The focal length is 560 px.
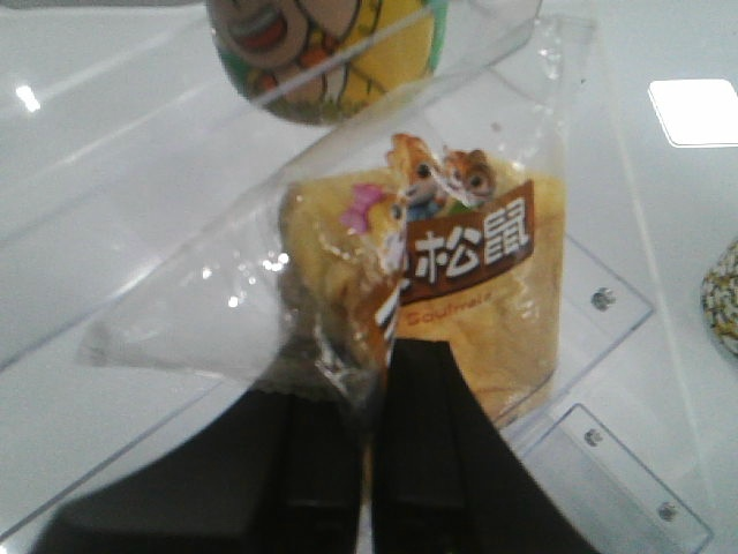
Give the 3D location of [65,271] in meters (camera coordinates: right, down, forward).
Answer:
(-0.192, 0.013, 0.360)

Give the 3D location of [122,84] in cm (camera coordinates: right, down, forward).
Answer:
(-19.8, -13.3, 45.5)

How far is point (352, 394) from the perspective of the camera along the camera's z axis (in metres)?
0.092

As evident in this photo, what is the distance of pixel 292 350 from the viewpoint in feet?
0.327

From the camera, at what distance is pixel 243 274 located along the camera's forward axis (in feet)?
0.445

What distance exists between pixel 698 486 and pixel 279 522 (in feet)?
0.958

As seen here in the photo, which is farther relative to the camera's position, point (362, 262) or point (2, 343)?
point (2, 343)

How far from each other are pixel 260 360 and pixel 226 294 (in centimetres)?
3.9

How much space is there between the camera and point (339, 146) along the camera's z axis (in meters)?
0.160

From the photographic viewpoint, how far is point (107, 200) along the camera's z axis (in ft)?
1.285

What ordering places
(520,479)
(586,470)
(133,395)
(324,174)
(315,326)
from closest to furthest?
(520,479), (315,326), (324,174), (586,470), (133,395)

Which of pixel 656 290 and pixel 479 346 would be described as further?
pixel 656 290

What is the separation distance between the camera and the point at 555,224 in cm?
14.8

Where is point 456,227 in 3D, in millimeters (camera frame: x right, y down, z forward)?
(19, -5, 125)

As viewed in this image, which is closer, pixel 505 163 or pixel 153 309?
pixel 505 163

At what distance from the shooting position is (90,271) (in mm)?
360

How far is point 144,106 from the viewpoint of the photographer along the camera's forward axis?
1.450ft

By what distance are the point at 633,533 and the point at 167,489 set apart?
281mm

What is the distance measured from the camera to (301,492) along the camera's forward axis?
7.4 cm

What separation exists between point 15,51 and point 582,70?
18.39 inches

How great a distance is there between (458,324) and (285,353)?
5.1cm

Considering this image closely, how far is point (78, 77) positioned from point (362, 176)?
43.7 cm

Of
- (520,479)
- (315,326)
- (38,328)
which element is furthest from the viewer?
(38,328)
